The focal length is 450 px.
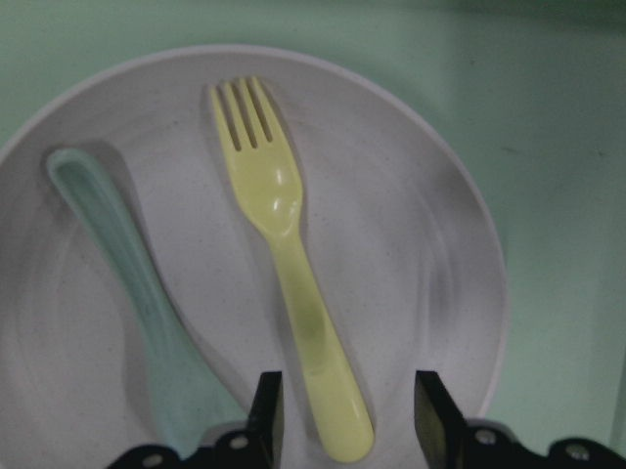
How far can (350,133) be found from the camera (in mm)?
171

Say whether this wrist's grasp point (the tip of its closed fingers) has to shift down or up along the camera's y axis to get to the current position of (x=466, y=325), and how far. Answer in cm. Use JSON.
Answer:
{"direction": "up", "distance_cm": 2.1}

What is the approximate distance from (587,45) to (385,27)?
84 mm

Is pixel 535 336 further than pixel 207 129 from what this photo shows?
Yes

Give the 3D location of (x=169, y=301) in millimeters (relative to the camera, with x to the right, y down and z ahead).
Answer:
(-57, 26, 180)

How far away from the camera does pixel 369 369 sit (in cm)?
19.5

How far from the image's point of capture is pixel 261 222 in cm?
17.3

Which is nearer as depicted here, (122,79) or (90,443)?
(122,79)

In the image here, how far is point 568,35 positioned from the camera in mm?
182

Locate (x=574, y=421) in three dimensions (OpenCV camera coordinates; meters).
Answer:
(0.122, 0.087, 0.212)

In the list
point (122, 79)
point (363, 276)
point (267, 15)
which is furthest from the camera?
point (363, 276)

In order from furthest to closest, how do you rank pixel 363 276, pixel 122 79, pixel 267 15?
1. pixel 363 276
2. pixel 267 15
3. pixel 122 79

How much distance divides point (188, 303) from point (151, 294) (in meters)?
0.015

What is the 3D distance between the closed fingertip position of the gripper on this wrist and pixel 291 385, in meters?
0.039

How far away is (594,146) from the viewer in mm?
191

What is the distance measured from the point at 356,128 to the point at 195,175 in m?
0.064

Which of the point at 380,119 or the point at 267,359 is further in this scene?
the point at 267,359

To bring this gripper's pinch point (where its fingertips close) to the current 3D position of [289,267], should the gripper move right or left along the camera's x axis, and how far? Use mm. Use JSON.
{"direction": "left", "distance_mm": 22}

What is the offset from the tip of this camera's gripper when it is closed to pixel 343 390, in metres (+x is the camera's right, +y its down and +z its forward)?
(0.000, 0.006, 0.027)

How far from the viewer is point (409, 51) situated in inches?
6.92

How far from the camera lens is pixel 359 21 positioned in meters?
0.171

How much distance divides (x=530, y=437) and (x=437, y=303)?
0.281 feet

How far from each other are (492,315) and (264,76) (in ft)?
0.404

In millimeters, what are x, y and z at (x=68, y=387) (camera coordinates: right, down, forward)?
(-98, 61, 181)

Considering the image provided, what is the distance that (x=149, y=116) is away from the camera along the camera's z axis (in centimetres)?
16.1

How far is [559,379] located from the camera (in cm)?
20.7

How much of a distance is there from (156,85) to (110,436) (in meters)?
0.141
